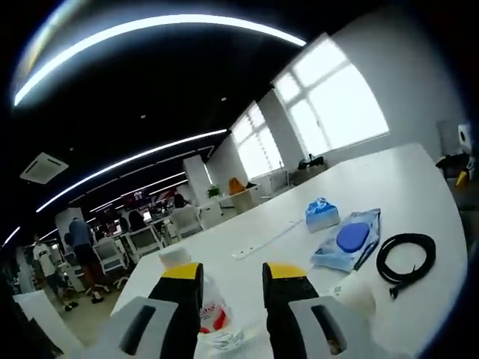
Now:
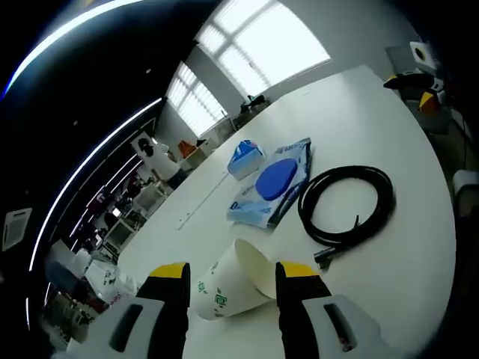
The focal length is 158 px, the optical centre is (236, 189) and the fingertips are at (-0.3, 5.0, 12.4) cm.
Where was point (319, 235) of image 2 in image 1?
[389, 276]
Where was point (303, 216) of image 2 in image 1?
[379, 264]
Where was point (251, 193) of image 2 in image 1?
[333, 244]
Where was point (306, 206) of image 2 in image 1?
[381, 258]
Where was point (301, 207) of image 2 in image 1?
[378, 258]
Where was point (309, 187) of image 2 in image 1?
[383, 246]
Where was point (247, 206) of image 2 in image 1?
[330, 253]
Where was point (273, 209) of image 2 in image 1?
[356, 258]
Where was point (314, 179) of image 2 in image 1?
[386, 241]
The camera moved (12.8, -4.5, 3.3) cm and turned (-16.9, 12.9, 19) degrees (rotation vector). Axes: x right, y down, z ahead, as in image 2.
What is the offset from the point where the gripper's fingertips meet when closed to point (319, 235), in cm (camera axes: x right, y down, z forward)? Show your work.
Same point in image 1: (389, 276)
Lens distortion: too large to triangulate
Depth by eye: about 15.4 cm
Right of the camera: about 9.3 cm
Down from the camera: about 5.2 cm
From the fingertips = (right, down, depth) - fingertips = (9.3, 5.2, 15.4) - (-0.3, 5.0, 12.4) = (9.6, 0.2, 3.0) cm
Between the fingers? no
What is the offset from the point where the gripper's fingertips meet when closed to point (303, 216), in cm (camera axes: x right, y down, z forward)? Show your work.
Same point in image 1: (379, 264)
Lens distortion: too large to triangulate
Depth by eye: about 19.2 cm
Right of the camera: about 8.8 cm
Down from the camera: about 3.5 cm
From the fingertips = (right, down, depth) - fingertips = (8.8, 3.5, 19.2) - (-0.3, 5.0, 12.4) = (9.1, -1.5, 6.8) cm
Between the fingers? no
